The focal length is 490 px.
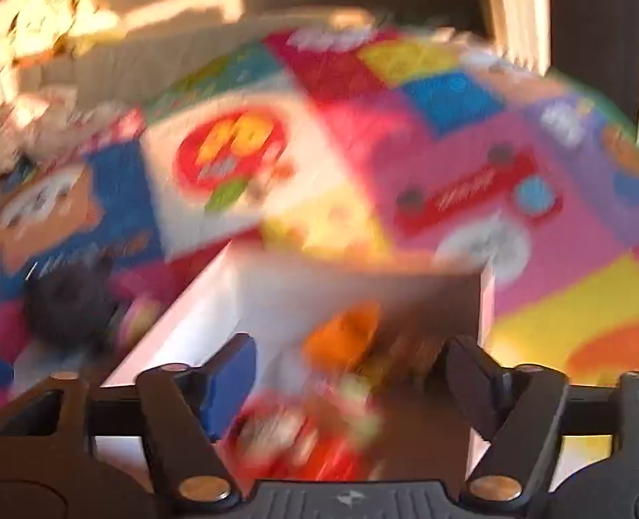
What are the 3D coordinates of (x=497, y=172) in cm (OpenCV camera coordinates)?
(17.2, -8.3, 45.0)

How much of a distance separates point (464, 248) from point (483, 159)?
0.323 feet

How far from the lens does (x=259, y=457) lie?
23.2 cm

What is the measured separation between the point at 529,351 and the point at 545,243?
127mm

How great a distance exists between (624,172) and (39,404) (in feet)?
1.69

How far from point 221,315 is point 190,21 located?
50.76 inches

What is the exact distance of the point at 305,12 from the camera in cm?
115.2

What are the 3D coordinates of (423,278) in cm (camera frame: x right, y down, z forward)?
(7.0, 1.3, 33.0)

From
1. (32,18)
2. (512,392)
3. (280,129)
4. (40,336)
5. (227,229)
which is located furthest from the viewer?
(32,18)

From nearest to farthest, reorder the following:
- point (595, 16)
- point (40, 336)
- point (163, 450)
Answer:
1. point (163, 450)
2. point (40, 336)
3. point (595, 16)

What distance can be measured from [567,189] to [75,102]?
1324 millimetres

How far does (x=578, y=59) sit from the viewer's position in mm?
899

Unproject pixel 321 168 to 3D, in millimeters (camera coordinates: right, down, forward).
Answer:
(2, -90, 487)

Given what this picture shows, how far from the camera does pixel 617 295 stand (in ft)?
1.19

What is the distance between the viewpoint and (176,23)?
1.37 m

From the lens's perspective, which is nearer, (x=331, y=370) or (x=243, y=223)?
(x=331, y=370)

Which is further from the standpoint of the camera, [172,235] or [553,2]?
[553,2]

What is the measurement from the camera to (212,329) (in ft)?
1.18

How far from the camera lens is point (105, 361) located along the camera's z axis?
14.60 inches

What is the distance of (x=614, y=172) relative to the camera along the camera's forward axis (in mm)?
430

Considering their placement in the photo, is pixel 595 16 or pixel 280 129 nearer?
pixel 280 129

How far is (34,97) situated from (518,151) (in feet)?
4.15

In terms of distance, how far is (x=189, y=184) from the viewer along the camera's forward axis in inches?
19.90
